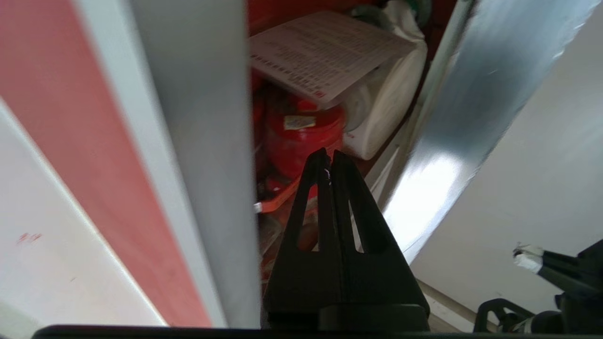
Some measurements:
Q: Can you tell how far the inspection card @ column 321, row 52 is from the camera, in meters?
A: 0.368
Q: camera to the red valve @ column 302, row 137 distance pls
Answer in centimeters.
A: 38.2
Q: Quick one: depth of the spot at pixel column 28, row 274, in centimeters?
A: 27.6
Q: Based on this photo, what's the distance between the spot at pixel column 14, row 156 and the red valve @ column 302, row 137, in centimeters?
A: 26.7
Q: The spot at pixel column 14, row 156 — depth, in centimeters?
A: 23.1
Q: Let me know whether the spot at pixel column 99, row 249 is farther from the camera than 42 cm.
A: No
